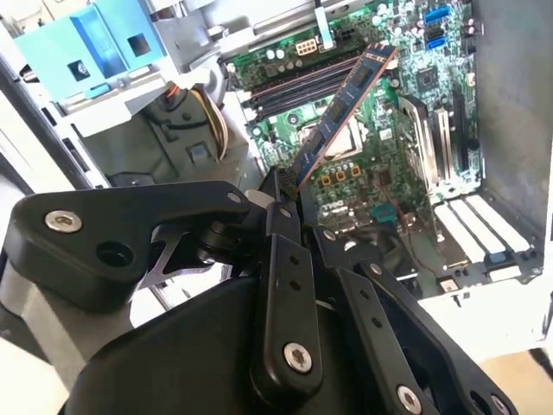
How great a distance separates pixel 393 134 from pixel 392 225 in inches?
4.08

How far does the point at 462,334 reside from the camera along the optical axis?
0.581 m

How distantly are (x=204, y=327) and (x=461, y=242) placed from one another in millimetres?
369

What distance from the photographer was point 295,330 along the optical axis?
0.068m

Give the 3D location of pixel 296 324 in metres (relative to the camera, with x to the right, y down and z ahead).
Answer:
(0.004, 0.024, 0.070)

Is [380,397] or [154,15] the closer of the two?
[380,397]

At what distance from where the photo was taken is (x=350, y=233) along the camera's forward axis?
1.294 ft

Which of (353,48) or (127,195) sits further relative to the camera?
(353,48)

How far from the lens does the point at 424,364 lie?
8.8cm

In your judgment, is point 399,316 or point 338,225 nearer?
point 399,316

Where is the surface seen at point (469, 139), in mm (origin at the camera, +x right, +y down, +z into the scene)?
(222, -77, 389)

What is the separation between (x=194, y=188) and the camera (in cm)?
10.3

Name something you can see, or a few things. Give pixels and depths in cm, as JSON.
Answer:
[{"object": "green motherboard", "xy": [381, 147], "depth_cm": 39.7}, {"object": "ram", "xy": [346, 112], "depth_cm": 14.1}]

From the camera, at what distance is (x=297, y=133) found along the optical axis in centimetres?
38.5

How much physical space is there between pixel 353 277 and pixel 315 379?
4.0 centimetres

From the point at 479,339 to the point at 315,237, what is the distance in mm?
622

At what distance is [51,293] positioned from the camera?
0.211ft

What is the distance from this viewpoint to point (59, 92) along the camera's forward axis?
0.713 ft
